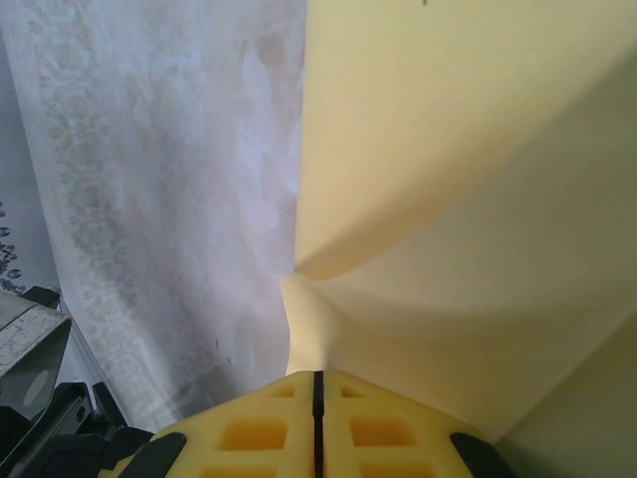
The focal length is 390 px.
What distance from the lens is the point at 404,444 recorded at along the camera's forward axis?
0.07m

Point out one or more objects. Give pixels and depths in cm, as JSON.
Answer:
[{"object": "paper", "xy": [448, 198], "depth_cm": 6.1}]

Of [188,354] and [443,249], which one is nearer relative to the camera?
[443,249]

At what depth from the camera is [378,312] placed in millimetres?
77

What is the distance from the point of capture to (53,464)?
0.429 feet

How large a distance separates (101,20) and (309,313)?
15.9 cm

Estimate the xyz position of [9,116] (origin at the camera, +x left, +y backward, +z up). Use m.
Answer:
(0.362, -0.454, 0.149)

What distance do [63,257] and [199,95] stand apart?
393 mm

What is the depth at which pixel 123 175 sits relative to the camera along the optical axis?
188mm

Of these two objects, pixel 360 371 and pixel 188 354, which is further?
pixel 188 354

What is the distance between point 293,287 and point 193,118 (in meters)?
0.06

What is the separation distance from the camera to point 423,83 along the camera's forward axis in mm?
61

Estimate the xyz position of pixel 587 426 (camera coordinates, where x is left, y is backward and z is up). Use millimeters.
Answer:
(-37, -54, -25)

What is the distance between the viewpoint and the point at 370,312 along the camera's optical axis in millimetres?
79

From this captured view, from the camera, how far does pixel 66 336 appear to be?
0.12 m

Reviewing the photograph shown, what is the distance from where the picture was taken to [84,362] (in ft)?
1.57
